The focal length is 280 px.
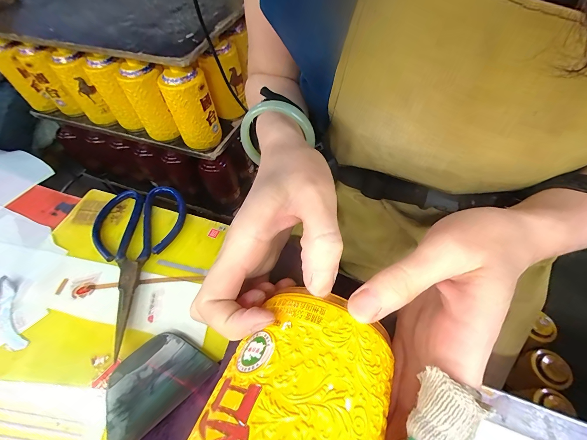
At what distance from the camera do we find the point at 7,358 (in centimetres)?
23.8

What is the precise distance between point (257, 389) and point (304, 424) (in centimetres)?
2.4

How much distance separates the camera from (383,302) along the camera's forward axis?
0.14m

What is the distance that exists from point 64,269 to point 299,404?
28.5cm

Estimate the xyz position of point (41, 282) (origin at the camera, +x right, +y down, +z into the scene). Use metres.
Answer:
(-0.246, 0.061, 0.269)

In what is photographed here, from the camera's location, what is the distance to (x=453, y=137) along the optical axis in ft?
0.61

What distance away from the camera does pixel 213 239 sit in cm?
29.0

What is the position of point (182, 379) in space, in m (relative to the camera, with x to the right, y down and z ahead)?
(-0.087, 0.125, 0.216)

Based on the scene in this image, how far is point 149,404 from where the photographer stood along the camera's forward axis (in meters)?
0.21

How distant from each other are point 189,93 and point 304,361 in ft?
1.79

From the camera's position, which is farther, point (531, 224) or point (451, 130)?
point (451, 130)

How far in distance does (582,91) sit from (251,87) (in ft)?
1.00

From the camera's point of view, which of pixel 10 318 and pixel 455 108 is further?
pixel 10 318

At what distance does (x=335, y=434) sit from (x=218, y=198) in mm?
728

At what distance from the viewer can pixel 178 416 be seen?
208 millimetres

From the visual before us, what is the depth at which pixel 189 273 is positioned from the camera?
0.27m

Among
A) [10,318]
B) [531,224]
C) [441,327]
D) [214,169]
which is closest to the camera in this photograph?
[441,327]

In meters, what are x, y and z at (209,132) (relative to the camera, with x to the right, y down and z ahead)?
(-0.185, -0.193, 0.606)

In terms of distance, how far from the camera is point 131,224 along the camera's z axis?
0.968ft

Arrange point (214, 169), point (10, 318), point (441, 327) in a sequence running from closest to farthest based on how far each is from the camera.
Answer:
point (441, 327) → point (10, 318) → point (214, 169)

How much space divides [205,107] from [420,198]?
1.512 ft

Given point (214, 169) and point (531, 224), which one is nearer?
point (531, 224)

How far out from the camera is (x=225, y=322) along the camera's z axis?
0.14 m
